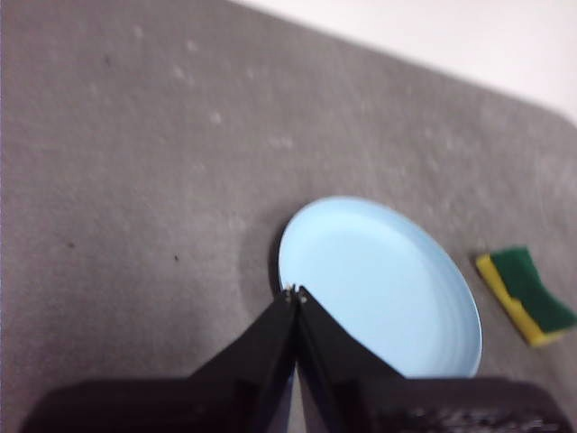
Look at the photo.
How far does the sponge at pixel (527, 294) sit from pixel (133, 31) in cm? 54.0cm.
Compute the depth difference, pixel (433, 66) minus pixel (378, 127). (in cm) 26.0cm.
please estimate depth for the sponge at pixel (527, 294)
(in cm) 43.9cm.
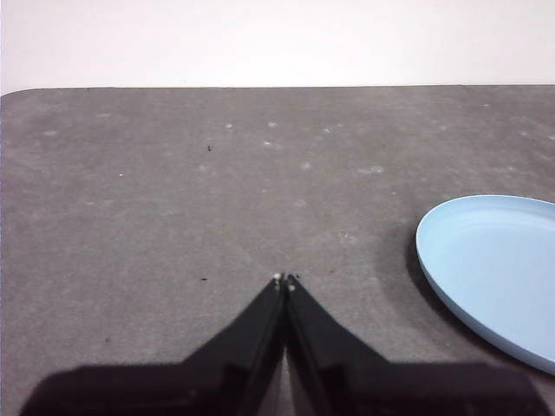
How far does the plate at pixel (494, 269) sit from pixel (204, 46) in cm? 58.9cm.
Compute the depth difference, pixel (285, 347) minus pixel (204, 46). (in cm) -57.5cm.
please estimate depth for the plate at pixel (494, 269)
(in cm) 31.7cm.
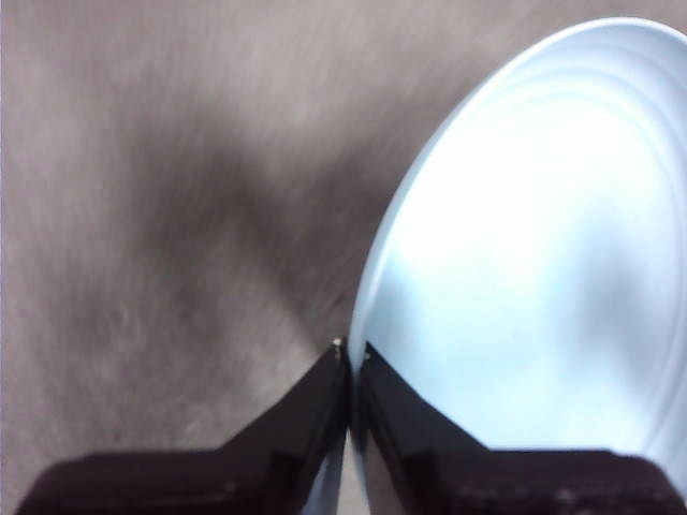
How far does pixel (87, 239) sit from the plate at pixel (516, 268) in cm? 19.8cm.
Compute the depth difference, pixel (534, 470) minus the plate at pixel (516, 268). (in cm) -11.9cm.
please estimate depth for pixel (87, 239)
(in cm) 23.7cm.
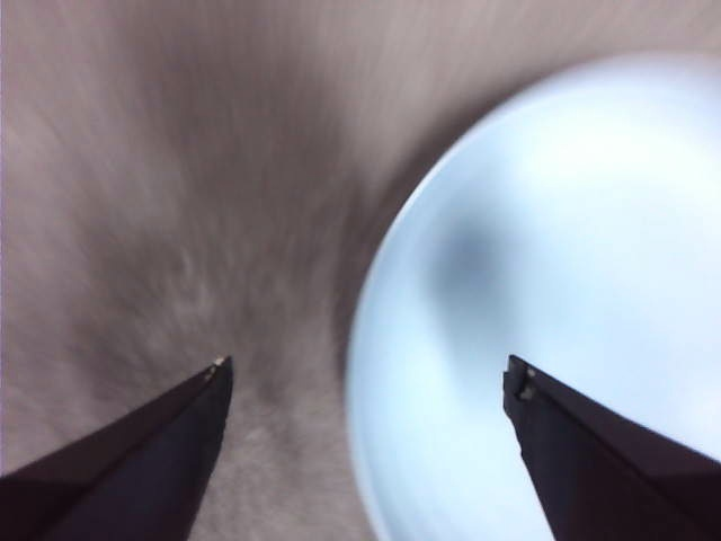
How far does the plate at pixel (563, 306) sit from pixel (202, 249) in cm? 13.2cm.
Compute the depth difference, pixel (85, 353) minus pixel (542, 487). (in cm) 6.2cm.
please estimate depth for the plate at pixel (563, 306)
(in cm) 18.8cm.
